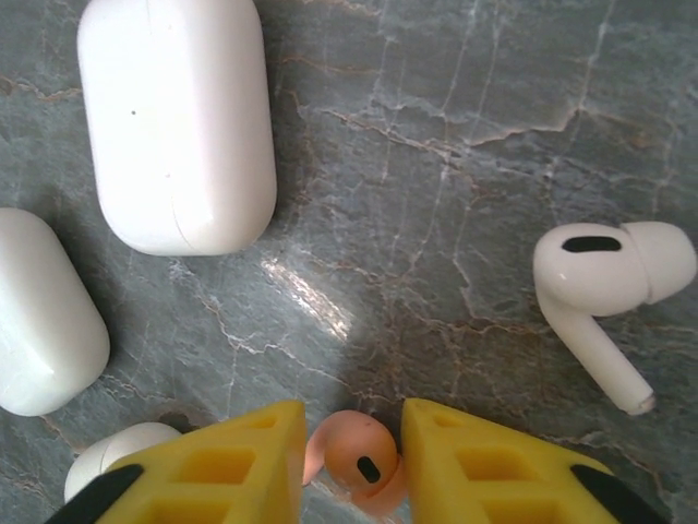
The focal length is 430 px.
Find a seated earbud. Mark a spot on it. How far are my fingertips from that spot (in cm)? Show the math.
Where the fingertips would meet: pixel (355, 419), depth ~ 9.3 cm
Seated earbud: pixel (352, 444), depth ~ 8.6 cm
Ahead = object depth - fingertip depth = 8.6 - 9.3 = -0.7 cm
Right of the fingertips ~ 0.0 cm
Down from the fingertips ~ 0.3 cm
Distance = sqrt(ahead**2 + right**2 + down**2) = sqrt((-0.7)**2 + 0.0**2 + 0.3**2) = 0.8 cm
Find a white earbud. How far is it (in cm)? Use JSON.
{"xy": [594, 270], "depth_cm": 6.3}
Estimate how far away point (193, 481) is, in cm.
6.9
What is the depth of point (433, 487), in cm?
6.4
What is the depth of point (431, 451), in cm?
6.9
